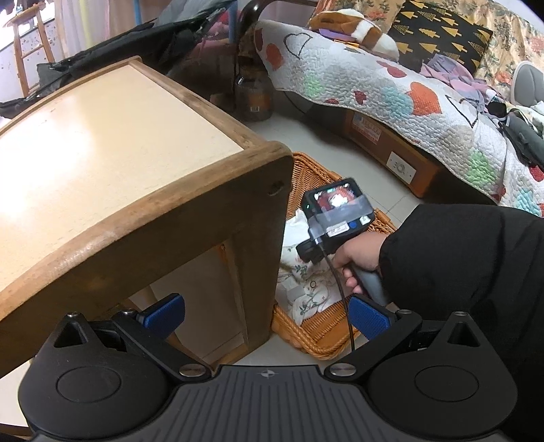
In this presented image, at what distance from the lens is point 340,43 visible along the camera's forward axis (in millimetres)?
619

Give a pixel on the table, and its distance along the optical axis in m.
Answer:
[112,143], 0.159 m

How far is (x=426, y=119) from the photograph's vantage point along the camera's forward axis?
0.503 metres

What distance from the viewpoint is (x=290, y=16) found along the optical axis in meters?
0.976

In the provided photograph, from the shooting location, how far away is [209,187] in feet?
0.404

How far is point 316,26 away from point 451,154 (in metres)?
0.700

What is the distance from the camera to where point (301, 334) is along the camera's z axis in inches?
14.58

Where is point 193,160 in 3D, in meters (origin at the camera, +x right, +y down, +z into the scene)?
(-0.044, -0.044, 0.142)

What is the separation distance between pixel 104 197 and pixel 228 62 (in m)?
1.075

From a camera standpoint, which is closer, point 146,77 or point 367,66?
point 146,77

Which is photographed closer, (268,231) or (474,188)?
(268,231)

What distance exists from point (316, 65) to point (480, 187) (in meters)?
0.572

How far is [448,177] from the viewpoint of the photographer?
631 millimetres

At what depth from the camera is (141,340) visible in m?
0.072

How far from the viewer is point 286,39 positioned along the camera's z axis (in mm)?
674

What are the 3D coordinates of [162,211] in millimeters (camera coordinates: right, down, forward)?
(-50, -11, 113)

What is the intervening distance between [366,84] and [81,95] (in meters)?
0.649

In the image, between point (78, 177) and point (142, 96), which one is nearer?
point (78, 177)
